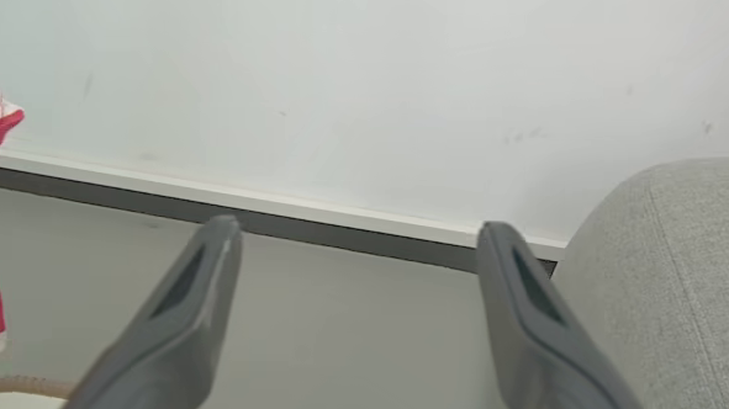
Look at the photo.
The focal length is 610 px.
how far pixel (100, 176) from pixel (692, 281)
I need it in millimetres. Digits only. 789
Give me the depth of pixel (100, 176). I need it in millimetres. Digits only. 872
Tell me the distance between the camera and pixel (394, 327). I need it in millimetres. Digits only. 748
Which of the two, pixel (136, 166) or pixel (692, 281), is further from the camera? pixel (136, 166)
What's the camera depth reading for pixel (195, 65)? I need it in millimetres. Digits only. 753
